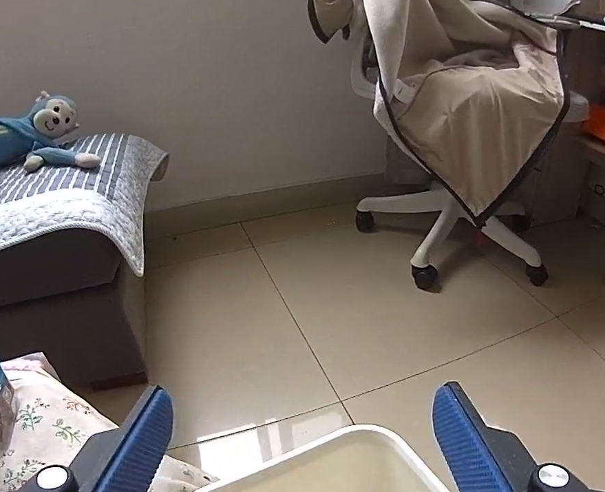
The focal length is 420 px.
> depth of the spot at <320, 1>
0.902 metres.
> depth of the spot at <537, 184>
1.221 metres.
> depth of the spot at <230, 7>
1.021 metres.
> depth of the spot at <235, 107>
1.163 metres.
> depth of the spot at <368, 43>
1.023 metres.
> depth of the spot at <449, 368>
0.771 metres.
